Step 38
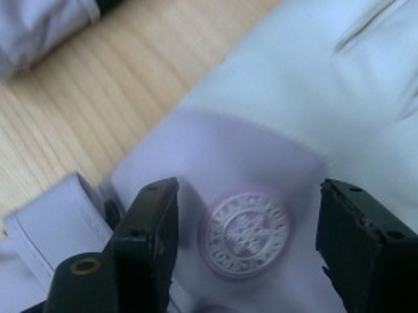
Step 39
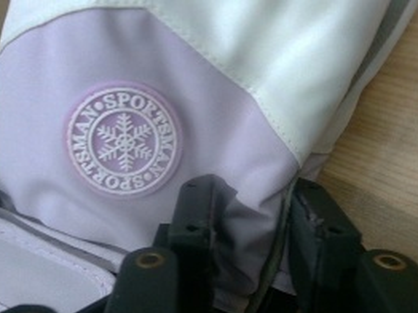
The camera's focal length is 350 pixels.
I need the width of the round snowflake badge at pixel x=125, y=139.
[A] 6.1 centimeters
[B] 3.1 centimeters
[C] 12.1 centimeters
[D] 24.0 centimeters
B

